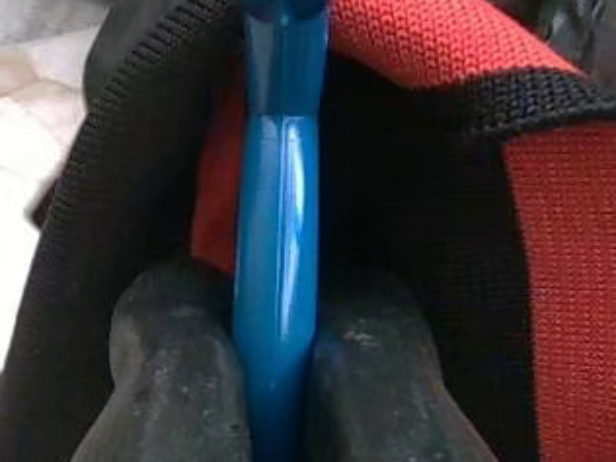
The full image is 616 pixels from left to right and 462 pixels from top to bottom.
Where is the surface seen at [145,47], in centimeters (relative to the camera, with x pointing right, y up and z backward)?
(-2.1, 2.4, -10.0)

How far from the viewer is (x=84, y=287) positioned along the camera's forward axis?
0.348 feet

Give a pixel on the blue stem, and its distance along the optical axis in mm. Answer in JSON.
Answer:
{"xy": [279, 250], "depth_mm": 76}

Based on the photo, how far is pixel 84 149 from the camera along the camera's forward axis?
10.3 cm

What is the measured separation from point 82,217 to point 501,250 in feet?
0.173

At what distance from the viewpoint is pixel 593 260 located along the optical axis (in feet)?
0.292

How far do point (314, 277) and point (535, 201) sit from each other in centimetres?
2.7

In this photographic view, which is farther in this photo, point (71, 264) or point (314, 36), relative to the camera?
point (71, 264)

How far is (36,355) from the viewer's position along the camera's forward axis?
115 mm

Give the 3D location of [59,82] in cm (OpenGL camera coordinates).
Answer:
(-42.7, 25.5, -131.2)

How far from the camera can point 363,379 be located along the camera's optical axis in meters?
0.072

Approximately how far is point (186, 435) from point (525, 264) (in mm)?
48

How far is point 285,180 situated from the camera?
0.076m

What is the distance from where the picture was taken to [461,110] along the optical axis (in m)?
0.084

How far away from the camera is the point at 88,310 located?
108 mm

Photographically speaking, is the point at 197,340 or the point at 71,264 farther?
the point at 71,264

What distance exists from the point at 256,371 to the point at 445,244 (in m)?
0.033

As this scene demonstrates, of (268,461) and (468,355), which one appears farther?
(468,355)
